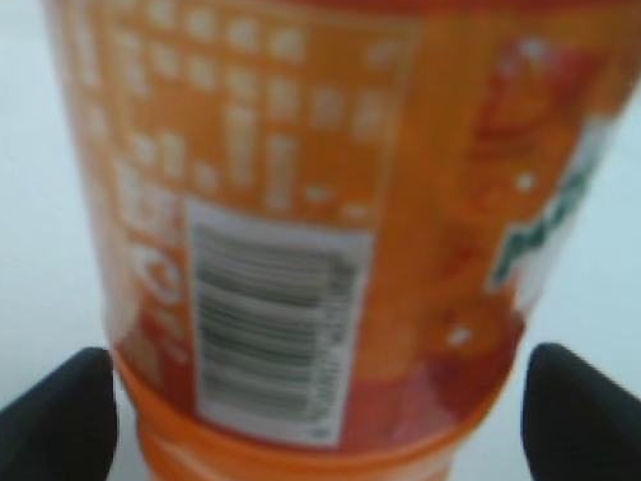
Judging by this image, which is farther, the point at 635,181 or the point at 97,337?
the point at 635,181

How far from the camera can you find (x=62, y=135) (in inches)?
11.24

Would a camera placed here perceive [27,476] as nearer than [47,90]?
Yes

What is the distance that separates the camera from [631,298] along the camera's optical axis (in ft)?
0.764

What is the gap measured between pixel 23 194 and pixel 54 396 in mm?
181

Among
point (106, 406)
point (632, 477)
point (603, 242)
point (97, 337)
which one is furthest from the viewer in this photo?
point (603, 242)

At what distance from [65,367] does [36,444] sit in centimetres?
2.1

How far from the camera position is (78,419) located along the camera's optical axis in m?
0.102

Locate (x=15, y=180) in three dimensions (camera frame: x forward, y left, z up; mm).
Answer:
(260, 128, 25)

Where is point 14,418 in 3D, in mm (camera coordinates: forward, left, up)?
(92, 44, -26)

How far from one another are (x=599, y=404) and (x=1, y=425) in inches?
3.41

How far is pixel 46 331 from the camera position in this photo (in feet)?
0.671

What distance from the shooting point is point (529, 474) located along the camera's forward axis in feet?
0.581

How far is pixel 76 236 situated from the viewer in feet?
0.782

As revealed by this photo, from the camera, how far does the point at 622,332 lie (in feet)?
0.726

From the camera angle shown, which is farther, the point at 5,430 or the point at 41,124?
the point at 41,124

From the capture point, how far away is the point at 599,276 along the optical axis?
0.240 meters

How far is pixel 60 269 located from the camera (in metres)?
0.225

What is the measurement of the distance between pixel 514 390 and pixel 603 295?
0.063m

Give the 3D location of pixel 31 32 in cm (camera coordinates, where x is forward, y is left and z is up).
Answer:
(35.6, 16.8, 12.0)

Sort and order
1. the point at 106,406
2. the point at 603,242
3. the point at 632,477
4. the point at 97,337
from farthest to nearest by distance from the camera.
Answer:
1. the point at 603,242
2. the point at 97,337
3. the point at 106,406
4. the point at 632,477

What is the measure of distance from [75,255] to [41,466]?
151mm
